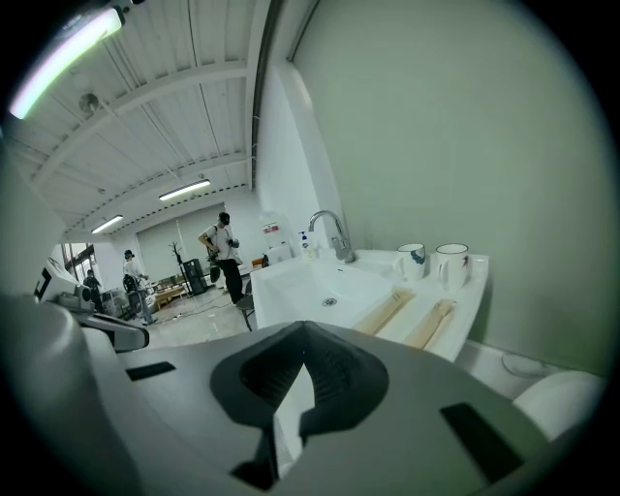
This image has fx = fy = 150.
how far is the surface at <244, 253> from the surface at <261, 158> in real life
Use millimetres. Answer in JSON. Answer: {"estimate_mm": 2580}
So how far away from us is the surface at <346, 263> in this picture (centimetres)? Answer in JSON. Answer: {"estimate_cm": 65.2}
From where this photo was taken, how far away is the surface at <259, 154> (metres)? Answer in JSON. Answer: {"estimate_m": 2.265}
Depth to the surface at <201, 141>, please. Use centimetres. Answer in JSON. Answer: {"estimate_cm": 177.2}
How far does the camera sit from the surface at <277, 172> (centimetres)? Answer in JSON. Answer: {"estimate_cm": 152.5}
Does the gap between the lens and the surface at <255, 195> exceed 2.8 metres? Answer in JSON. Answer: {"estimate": true}
